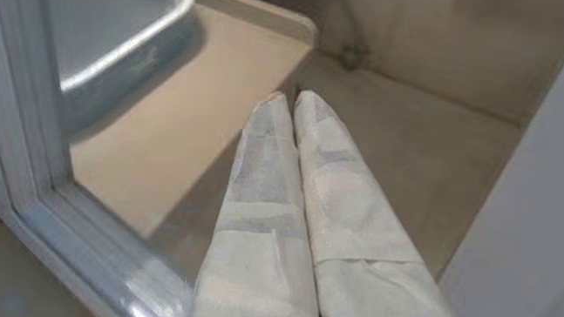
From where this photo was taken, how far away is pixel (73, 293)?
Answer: The camera is 43.9 centimetres from pixel (73, 293).
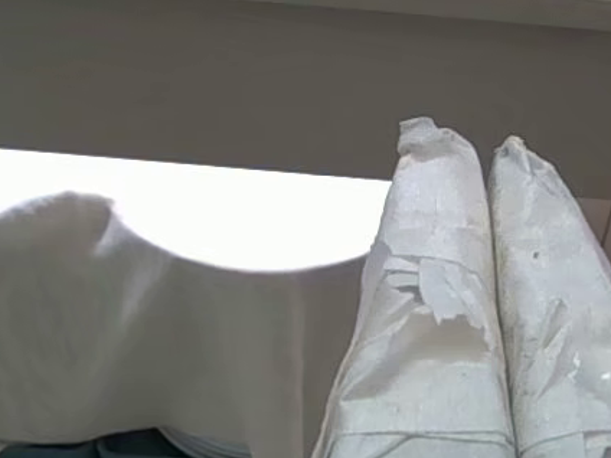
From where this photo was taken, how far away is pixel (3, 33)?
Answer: The camera is 41.1 centimetres from pixel (3, 33).
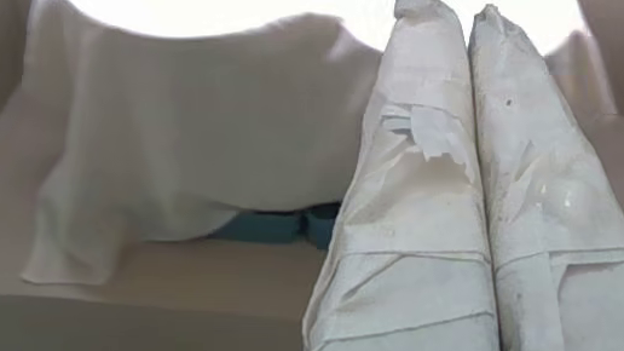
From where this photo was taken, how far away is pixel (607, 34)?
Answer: The camera is 92.4 centimetres from pixel (607, 34).
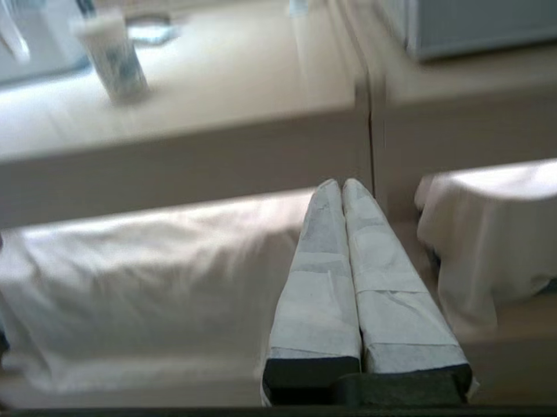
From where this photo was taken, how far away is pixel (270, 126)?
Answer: The camera is 40.4 centimetres from pixel (270, 126).
